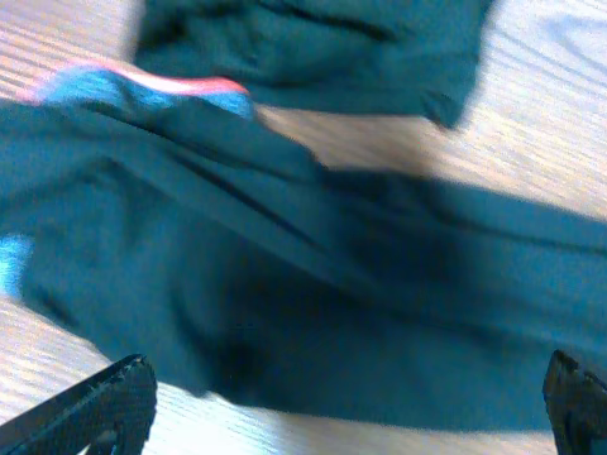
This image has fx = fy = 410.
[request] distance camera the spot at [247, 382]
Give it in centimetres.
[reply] 21.8 cm
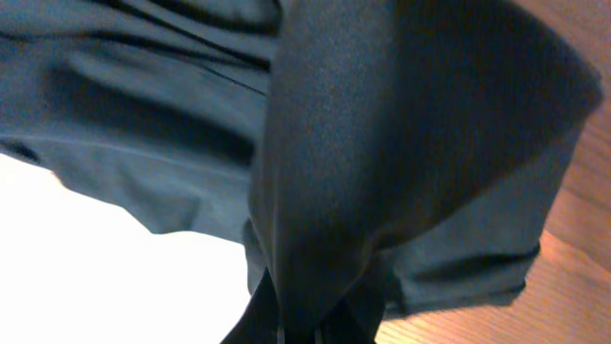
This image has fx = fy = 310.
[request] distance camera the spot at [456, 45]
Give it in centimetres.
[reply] 17.7 cm
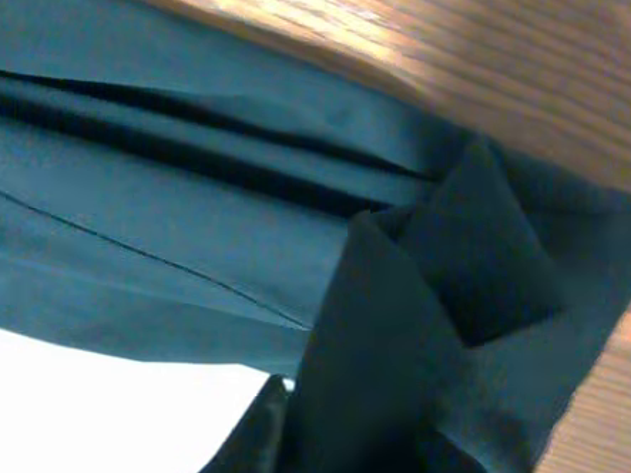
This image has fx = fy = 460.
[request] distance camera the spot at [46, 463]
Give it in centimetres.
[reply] 23.6 cm
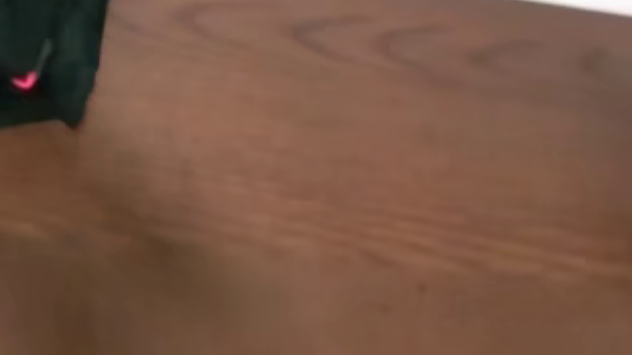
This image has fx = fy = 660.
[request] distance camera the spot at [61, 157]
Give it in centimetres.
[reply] 50.7 cm
